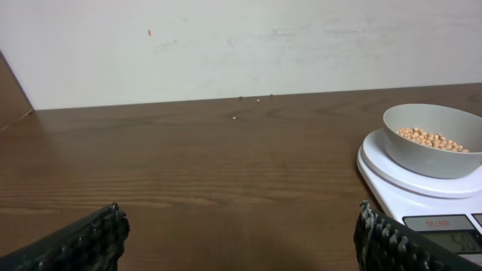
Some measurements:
What depth does the camera see the scale at (434, 204) at? [millimeters] A rough figure will do. Return JSON. -> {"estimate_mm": 266}
What depth does the camera see the bowl at (435, 162) at? [millimeters] A rough figure will do. Return JSON. -> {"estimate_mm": 260}
Is the bowl at (435, 162) right of the gripper or left of it? Return JSON. -> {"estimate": "right"}
Where does the scale at (434, 204) sit, left or right, with respect to the gripper? Return JSON. -> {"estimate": "right"}
